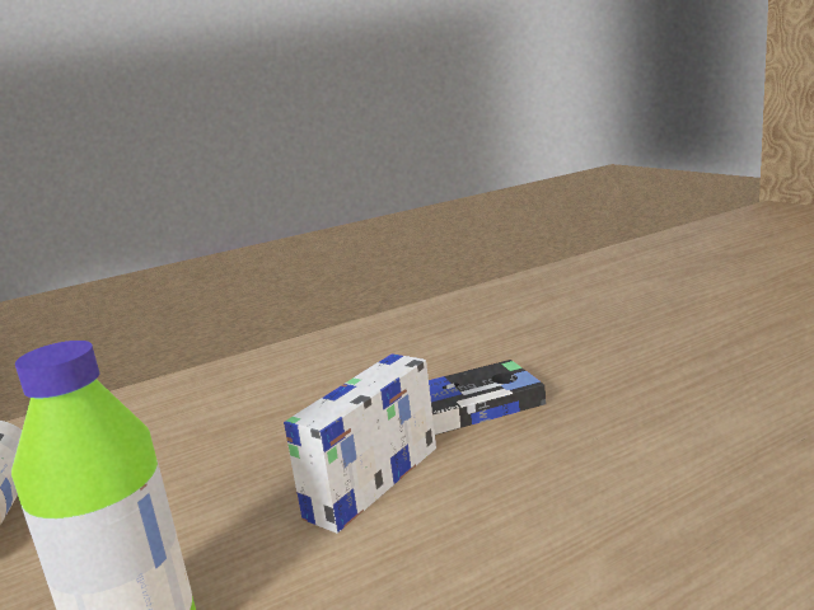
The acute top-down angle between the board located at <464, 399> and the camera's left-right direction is 19 deg.
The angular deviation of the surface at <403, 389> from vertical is 0 deg.
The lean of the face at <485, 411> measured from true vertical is 0 deg.
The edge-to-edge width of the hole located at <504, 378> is 20 millimetres.
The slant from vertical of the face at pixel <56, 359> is 88 deg.
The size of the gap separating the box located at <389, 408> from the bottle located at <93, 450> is 80 millimetres.
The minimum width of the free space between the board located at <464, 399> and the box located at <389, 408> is 5 millimetres.
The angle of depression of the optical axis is 19 deg.
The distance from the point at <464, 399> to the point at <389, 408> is 93 millimetres.
